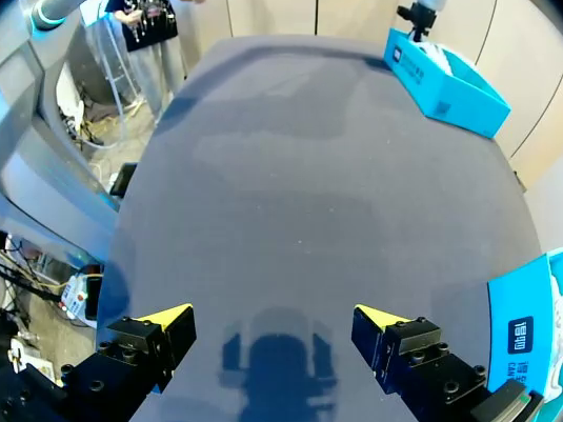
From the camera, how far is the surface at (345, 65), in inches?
21.8 inches
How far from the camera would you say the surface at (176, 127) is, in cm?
41.4 centimetres
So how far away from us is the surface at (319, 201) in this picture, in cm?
31.7 centimetres
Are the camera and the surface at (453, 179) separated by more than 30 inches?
no
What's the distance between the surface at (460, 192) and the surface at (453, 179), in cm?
3.0 centimetres
